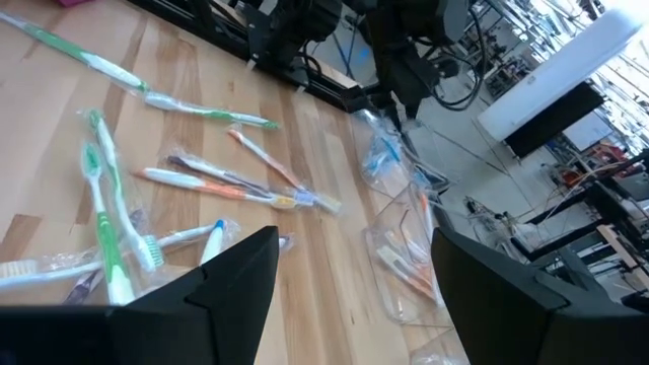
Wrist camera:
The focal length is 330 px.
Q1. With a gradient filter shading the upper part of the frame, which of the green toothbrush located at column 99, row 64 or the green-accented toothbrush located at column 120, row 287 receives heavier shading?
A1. the green toothbrush

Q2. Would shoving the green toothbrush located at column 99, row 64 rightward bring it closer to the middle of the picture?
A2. yes

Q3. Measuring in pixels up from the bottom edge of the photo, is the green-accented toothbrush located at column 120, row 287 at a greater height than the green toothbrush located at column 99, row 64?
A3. no

